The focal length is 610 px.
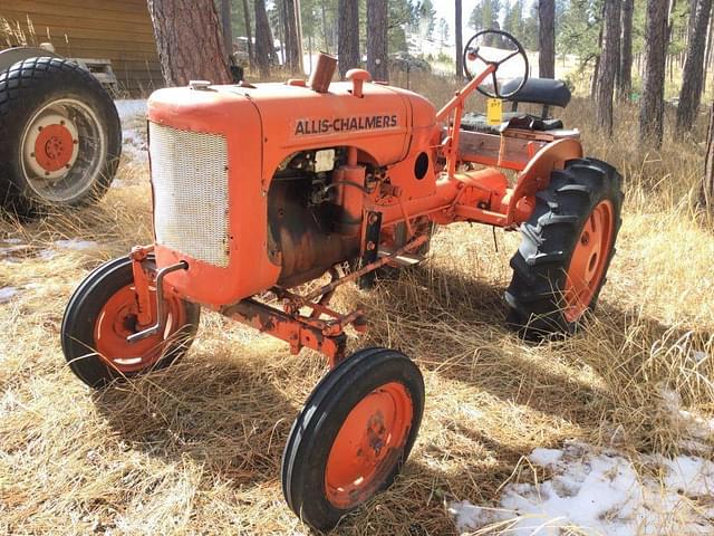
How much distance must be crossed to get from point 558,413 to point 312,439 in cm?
128

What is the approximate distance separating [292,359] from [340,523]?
103 centimetres

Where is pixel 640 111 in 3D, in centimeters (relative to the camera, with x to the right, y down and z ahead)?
(346, -191, 746)

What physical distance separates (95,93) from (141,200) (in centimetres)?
90

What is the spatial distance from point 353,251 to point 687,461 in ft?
5.06

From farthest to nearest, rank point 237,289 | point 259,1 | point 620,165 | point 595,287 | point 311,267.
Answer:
1. point 259,1
2. point 620,165
3. point 595,287
4. point 311,267
5. point 237,289

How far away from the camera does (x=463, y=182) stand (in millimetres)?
3352

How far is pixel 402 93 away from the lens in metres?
2.61

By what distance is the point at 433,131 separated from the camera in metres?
2.79

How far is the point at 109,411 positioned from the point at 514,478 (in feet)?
5.41

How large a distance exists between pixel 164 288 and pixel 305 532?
1.02m

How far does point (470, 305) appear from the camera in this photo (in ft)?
11.7

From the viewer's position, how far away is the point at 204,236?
2045mm

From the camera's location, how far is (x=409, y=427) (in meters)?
2.22

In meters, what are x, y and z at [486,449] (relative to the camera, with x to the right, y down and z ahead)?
(0.51, 0.71, 2.41)

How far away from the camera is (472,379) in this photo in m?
2.87

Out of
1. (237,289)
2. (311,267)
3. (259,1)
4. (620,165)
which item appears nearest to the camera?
(237,289)

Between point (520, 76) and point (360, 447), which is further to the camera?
point (520, 76)

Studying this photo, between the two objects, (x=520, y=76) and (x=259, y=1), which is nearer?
(x=520, y=76)

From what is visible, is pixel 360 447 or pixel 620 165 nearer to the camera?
pixel 360 447

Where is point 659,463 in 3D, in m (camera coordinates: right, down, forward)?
(1.14, 0.74, 2.31)

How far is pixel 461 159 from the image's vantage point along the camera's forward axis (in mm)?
3891

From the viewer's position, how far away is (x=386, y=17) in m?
10.0
